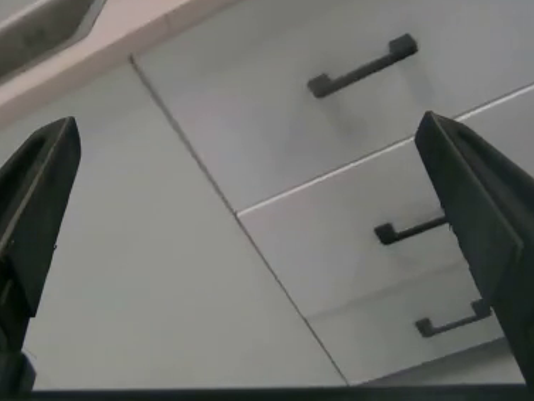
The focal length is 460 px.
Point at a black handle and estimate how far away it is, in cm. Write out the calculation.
Pixel: (323, 84)
Endpoints: (310, 91), (416, 40)
Span in pixels = sqrt((416 - 310)**2 + (91 - 40)**2) = 118 px
Actual span ~ 10.9 cm
Distance from the camera = focal length * actual span / span in pixels = 460 * 10.9 / 118 = 42.5 cm
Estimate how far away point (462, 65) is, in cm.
46.5
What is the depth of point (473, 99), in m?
0.487
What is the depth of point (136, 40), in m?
0.418
